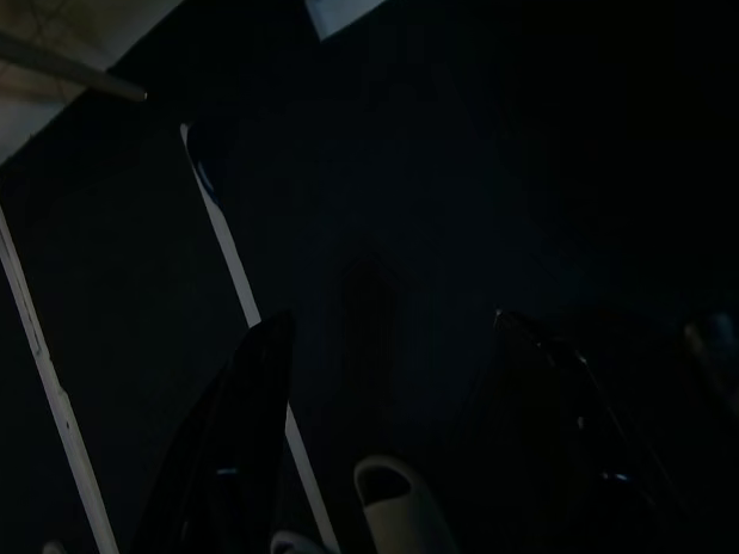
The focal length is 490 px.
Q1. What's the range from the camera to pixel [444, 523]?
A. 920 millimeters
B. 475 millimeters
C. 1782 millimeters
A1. B.

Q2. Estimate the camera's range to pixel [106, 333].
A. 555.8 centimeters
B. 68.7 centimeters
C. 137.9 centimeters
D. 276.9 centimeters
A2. B.

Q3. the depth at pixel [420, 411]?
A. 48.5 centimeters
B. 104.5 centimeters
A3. A.

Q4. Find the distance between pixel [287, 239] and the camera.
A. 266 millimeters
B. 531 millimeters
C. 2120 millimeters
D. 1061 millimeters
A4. B.

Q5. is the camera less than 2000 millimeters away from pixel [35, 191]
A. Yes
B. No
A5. A.

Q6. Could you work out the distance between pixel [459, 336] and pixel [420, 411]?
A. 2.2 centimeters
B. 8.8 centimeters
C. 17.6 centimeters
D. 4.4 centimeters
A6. B.

